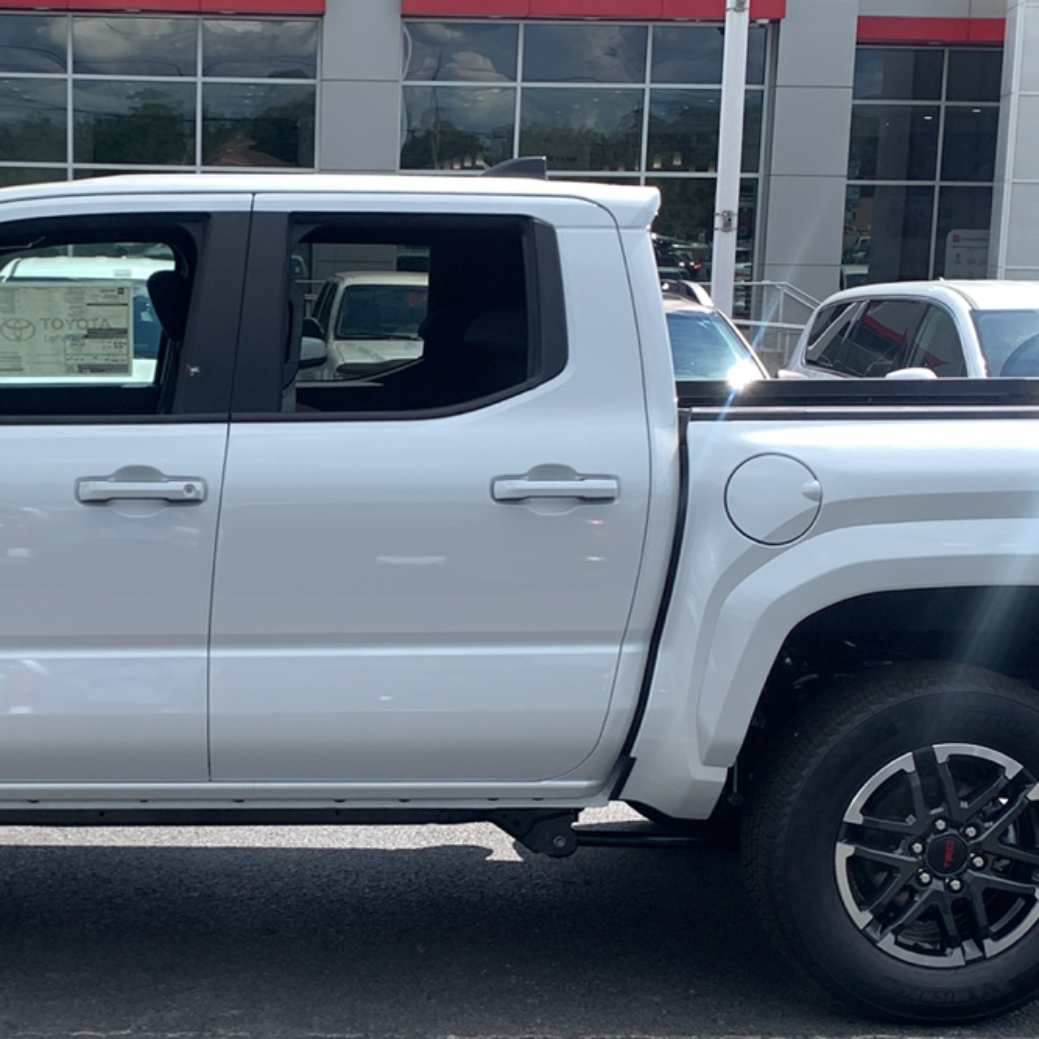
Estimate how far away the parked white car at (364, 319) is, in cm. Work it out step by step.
Opposite edges: (310, 316), (425, 316)
True span ≈ 30.9 cm
Span in the image = 425 - 310 = 115 px
Focal length ≈ 2080 px
Distance = focal length × true span / span in the image = 2080 × 30.9 / 115 = 558.9 cm
